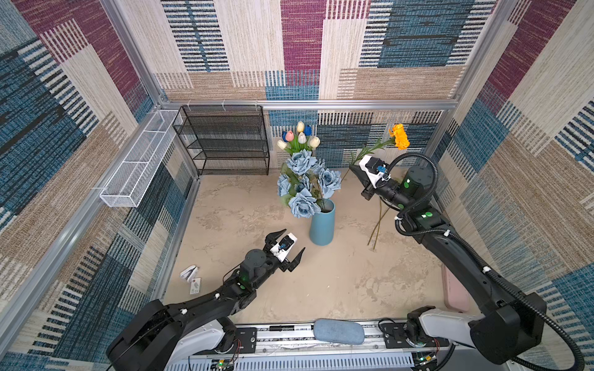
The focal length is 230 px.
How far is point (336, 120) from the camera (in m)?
1.07
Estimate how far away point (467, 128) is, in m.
0.94
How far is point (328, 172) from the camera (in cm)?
72.8
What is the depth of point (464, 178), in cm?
96.4
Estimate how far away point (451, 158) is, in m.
1.04
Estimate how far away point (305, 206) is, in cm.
67.6
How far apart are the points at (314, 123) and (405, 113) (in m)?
0.41
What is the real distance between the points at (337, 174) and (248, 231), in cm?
48.6
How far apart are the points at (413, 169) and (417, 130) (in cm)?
68.3
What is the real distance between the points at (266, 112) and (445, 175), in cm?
87.0
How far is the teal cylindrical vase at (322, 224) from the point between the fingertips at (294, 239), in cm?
11.3
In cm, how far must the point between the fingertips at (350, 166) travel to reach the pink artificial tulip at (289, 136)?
33.3
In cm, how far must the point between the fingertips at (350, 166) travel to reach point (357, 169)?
3.6
